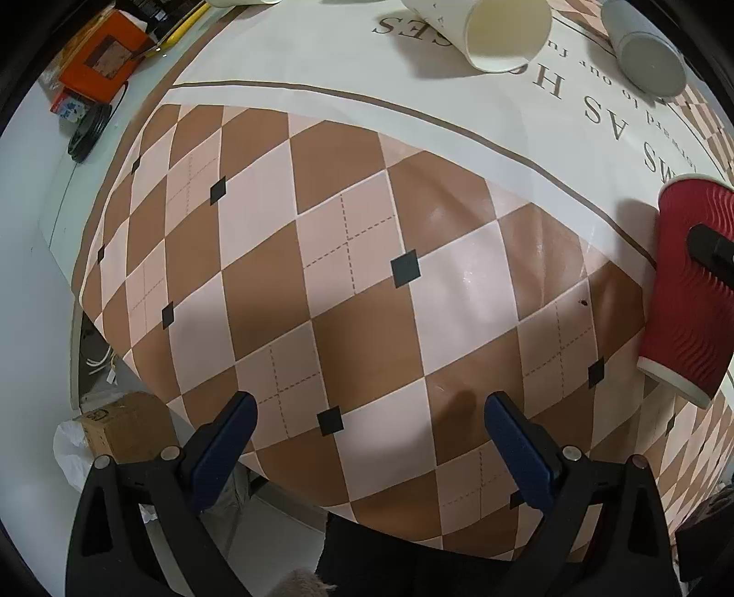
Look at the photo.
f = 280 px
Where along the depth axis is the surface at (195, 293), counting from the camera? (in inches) 5.5in
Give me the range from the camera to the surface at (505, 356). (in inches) 4.8in
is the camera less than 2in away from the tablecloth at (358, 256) no
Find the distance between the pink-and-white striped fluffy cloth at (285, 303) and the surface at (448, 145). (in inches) not in this picture
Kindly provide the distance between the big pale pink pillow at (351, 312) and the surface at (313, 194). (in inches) no big pale pink pillow visible
